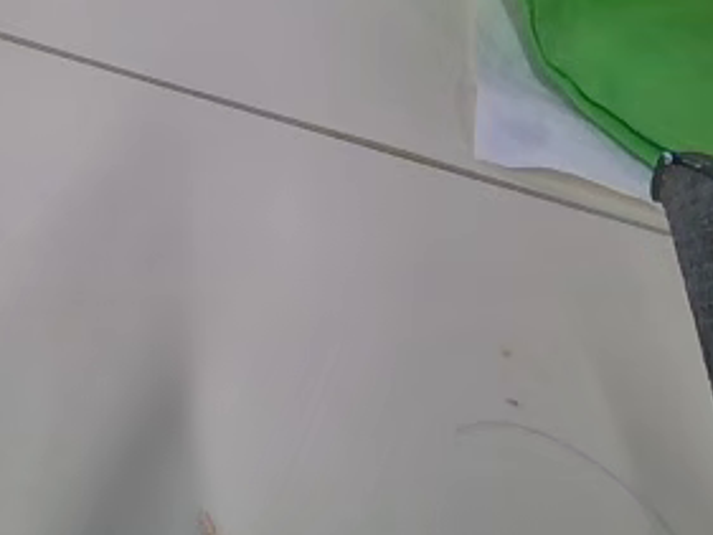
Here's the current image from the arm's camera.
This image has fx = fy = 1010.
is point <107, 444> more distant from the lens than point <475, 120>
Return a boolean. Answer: False
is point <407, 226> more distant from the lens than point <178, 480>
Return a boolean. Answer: True
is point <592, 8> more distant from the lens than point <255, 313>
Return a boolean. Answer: True
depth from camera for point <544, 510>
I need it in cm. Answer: 18.5 centimeters.
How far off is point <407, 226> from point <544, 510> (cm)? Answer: 7.4 centimeters.
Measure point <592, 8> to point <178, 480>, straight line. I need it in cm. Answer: 21.4 centimeters.
